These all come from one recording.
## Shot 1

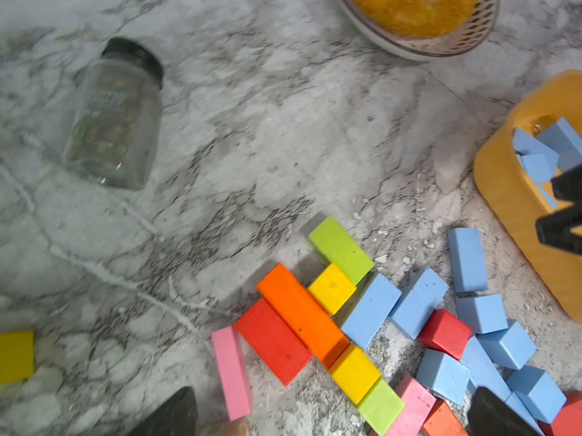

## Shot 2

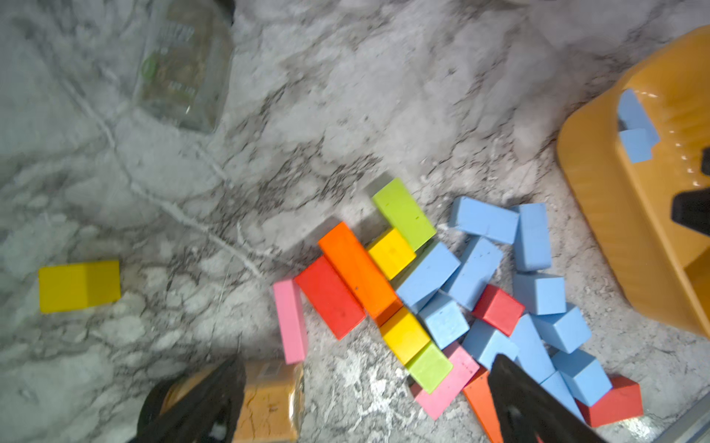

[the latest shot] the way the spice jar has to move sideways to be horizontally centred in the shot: right.
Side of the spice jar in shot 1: left.
